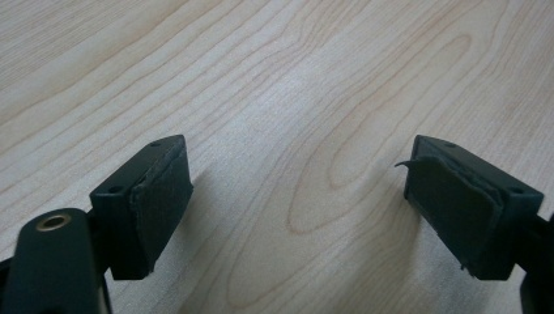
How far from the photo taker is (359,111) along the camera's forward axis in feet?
0.385

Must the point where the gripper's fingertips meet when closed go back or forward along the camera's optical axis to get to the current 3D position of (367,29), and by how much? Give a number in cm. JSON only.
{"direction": "forward", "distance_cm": 2.6}

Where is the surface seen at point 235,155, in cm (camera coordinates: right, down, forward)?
(-1.6, -0.1, 10.8)

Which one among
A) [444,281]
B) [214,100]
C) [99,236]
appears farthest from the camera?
[214,100]

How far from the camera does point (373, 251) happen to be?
94 mm

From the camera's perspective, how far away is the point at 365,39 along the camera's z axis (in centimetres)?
13.5

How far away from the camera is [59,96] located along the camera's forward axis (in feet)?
0.390

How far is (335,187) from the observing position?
10.3 centimetres

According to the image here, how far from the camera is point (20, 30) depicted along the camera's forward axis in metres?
0.135

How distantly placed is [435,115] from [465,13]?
69 mm

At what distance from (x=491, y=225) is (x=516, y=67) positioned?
10.9 cm

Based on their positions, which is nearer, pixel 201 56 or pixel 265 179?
pixel 265 179

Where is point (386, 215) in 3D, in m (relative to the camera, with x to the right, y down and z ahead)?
(0.038, 0.020, 0.099)

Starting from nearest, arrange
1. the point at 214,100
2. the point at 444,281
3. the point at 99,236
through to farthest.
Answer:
the point at 99,236, the point at 444,281, the point at 214,100

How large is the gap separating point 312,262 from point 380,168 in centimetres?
4.3

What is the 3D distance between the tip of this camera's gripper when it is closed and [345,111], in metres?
0.028

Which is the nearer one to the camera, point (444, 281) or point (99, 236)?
point (99, 236)

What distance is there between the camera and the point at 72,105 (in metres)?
0.117

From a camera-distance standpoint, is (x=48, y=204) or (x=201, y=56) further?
(x=201, y=56)

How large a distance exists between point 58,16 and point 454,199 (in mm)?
186

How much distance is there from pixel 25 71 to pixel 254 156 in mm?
110

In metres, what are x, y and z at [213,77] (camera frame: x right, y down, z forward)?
(-0.028, -0.035, 0.124)

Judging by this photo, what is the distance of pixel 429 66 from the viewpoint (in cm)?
12.9

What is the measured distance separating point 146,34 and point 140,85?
31mm

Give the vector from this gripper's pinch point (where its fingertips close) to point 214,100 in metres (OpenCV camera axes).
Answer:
(-0.036, -0.026, 0.008)

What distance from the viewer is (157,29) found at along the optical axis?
13.6cm

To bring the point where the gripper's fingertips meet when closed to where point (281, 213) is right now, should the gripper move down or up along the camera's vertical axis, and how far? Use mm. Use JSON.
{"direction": "down", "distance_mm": 18}
